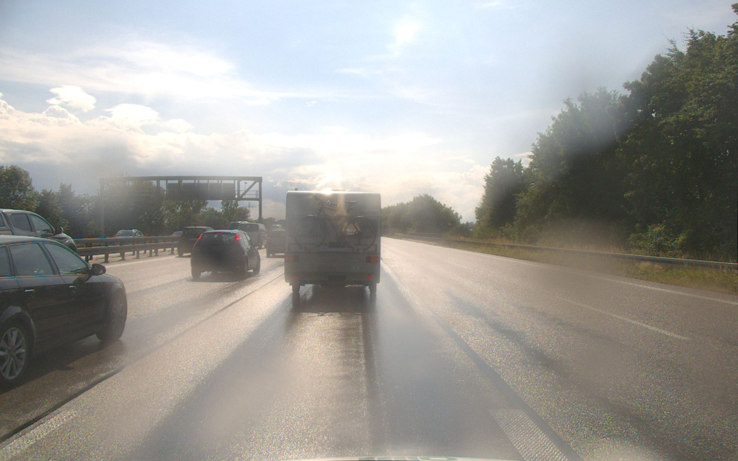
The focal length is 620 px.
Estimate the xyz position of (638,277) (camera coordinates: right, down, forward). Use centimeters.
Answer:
(942, 173, 2222)

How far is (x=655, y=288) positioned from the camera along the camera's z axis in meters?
17.7

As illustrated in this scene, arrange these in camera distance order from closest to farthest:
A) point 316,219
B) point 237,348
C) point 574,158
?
point 237,348 → point 316,219 → point 574,158

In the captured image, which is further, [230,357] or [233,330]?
[233,330]

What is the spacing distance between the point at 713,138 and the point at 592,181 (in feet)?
48.8

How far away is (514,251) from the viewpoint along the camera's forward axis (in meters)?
40.5

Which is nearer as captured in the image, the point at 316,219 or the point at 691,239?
the point at 316,219

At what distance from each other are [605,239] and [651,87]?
9853mm

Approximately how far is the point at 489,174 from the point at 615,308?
53.2 metres

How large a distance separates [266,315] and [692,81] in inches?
686

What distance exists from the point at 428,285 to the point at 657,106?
1477 centimetres

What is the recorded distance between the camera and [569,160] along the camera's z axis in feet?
122

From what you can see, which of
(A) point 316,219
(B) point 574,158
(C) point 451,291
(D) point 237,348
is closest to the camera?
(D) point 237,348

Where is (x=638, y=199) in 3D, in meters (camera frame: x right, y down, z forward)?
(13.28, -1.31, 31.30)

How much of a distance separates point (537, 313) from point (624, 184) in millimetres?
23278

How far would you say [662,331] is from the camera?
382 inches

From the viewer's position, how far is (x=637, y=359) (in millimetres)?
7553

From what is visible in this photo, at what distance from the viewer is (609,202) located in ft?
115

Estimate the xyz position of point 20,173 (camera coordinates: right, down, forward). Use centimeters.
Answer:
(-3961, -573, 6927)

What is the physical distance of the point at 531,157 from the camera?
42.6 metres

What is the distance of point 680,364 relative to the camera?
729 cm

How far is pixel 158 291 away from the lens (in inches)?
606
